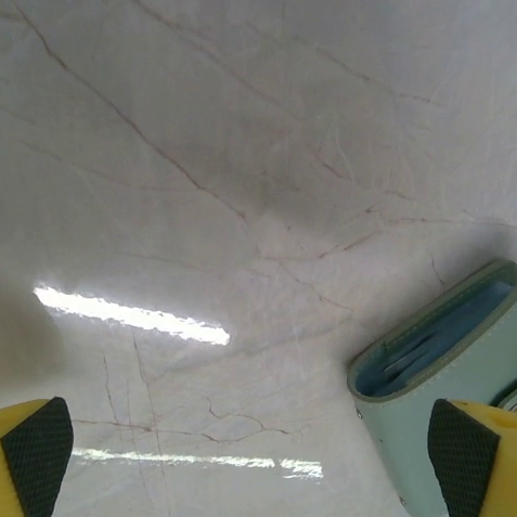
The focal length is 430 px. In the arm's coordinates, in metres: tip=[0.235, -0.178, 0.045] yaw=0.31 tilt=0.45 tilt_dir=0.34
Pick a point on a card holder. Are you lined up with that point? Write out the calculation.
Card holder: at (475, 346)
Going straight down, the gripper lands at: (200, 347)
Gap right in the picture ≈ 0.084 m
Gap up in the picture ≈ -0.011 m
Picture right, in the arm's axes = (cos(yaw), sin(yaw)) = (cos(0.31), sin(0.31)) = (0.952, 0.305)
Picture up, in the arm's axes = (-sin(yaw), cos(yaw)) = (-0.305, 0.952)
Move = gap right × picture right + gap up × picture up = 0.084 × (0.952, 0.305) + (-0.011) × (-0.305, 0.952) = (0.083, 0.015) m
New position = tip + move = (0.235, -0.178) + (0.083, 0.015) = (0.318, -0.163) m
Length of the move = √(0.083² + 0.015²) = 0.084 m
Lined up (within 0.02 m)? 0.084 ≥ 0.02, so no
